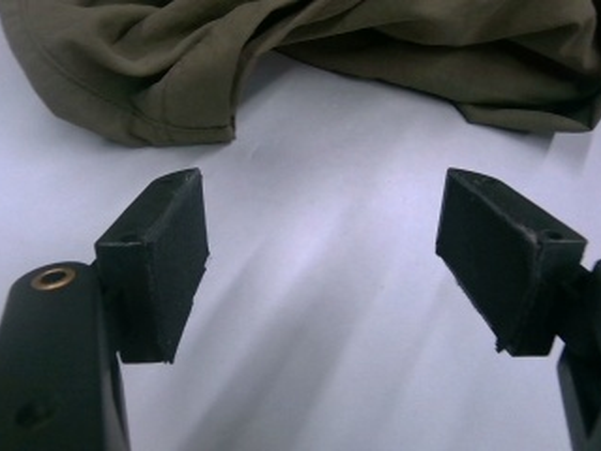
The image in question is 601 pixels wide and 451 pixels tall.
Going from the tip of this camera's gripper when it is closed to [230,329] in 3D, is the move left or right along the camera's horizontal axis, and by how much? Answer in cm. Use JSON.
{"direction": "left", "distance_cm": 2.6}

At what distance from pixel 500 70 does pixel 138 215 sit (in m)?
0.175

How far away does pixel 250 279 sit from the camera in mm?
127

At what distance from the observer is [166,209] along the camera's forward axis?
0.075 metres

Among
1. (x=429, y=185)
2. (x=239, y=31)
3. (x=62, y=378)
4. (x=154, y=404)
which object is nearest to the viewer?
(x=62, y=378)

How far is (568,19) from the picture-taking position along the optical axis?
0.523 feet

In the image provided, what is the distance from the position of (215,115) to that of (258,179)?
0.085ft

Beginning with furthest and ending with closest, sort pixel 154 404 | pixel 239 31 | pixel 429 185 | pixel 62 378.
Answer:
pixel 429 185
pixel 239 31
pixel 154 404
pixel 62 378

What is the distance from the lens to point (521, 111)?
18.2 centimetres

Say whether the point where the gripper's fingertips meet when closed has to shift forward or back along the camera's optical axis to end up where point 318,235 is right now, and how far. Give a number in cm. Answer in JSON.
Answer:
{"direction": "forward", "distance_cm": 3.2}

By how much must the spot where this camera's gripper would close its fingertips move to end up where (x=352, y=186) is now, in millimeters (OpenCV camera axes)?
(14, -10, 44)

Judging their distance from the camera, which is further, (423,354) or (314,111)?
(314,111)

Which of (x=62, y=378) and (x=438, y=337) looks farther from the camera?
(x=438, y=337)

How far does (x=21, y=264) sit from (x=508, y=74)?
0.660 ft

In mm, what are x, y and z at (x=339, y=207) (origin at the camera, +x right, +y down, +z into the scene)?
(14, -6, 146)

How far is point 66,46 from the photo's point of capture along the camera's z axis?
0.123m

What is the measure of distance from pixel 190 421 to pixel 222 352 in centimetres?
1.9

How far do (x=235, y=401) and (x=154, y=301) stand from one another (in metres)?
0.055

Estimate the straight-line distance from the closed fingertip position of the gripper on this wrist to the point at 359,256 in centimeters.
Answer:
3.8

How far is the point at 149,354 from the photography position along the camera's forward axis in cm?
7.2

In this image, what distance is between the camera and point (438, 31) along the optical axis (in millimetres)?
166

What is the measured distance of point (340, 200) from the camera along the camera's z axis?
0.148 metres

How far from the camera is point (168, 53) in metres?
0.132

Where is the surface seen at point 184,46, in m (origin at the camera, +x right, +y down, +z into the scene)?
(-0.037, -0.058, 0.131)

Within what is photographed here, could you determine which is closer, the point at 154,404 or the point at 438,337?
the point at 154,404

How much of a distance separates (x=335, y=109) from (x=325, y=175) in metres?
0.033

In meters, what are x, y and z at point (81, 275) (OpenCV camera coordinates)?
(-0.036, 0.008, 0.066)
